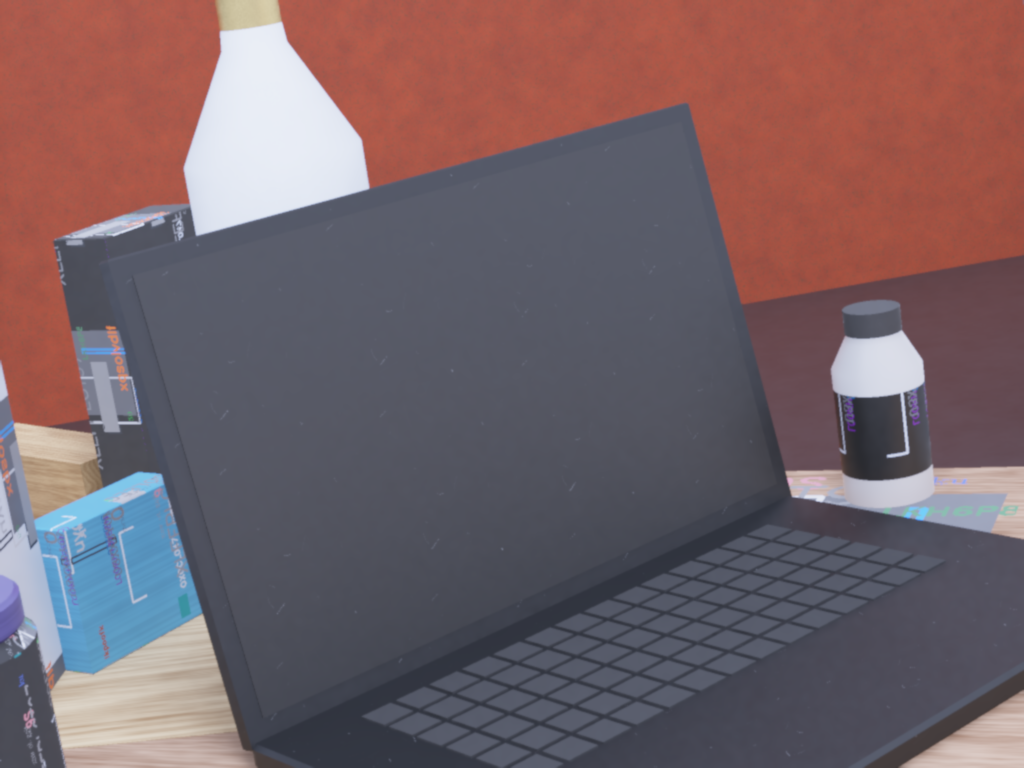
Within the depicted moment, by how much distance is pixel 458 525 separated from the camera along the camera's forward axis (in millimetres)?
950

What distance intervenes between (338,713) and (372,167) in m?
3.688

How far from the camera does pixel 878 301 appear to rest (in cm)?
108.9

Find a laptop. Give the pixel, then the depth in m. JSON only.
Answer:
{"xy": [533, 487], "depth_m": 0.980}

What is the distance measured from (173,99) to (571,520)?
3578 millimetres

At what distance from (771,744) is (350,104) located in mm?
3783

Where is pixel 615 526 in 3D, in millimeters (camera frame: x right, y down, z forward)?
(51, 70, 1010)

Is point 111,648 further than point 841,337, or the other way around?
point 841,337

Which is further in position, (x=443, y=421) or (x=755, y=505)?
(x=755, y=505)

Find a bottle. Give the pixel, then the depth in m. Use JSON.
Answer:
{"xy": [881, 410], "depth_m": 1.069}

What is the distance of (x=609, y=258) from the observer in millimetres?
1023

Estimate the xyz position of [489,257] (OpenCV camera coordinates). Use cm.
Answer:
(-1.1, -6.0, 97.5)

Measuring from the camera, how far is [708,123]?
461.2 centimetres

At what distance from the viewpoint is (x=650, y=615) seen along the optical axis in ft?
3.112

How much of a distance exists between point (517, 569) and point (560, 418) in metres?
0.078

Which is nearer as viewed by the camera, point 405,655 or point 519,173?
point 405,655

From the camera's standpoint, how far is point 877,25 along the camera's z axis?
4.619m

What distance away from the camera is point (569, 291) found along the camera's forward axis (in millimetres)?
1005

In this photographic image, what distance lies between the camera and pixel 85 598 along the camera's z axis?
100.5 cm
